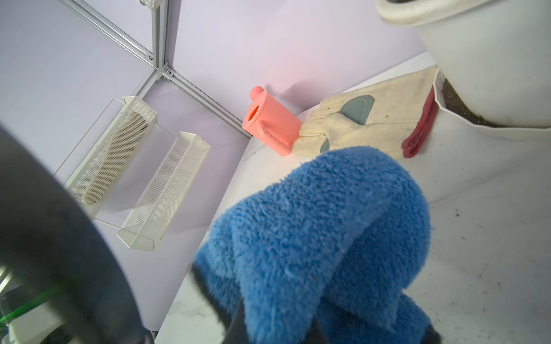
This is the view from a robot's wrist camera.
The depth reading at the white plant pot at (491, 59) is 12.0cm.
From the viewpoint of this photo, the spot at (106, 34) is 59.7cm away.
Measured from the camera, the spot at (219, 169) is 76.4cm away.
